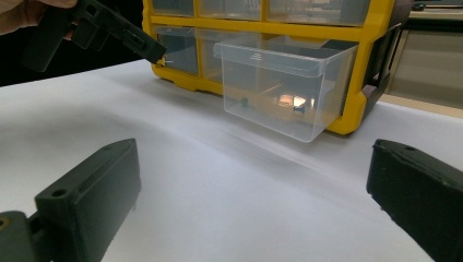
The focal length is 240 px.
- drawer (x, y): (284, 93)
